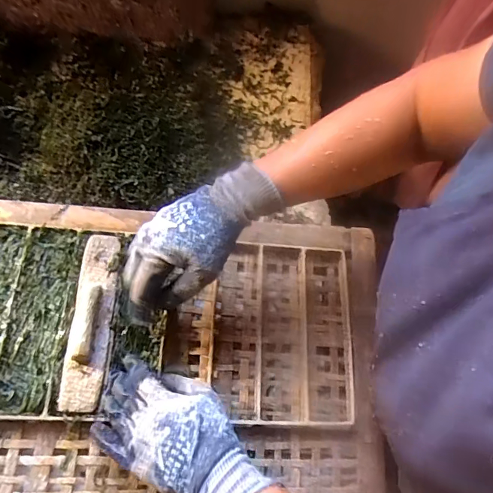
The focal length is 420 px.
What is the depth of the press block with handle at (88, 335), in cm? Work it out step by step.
Opposite edges: (109, 235), (76, 413)
Real size ~ 21.0 cm
Size in pixels = sqrt((109 - 76)**2 + (413 - 235)**2) = 181 px
Distance = focal length * real size / size in pixels = 420 * 21.0 / 181 = 48.7 cm
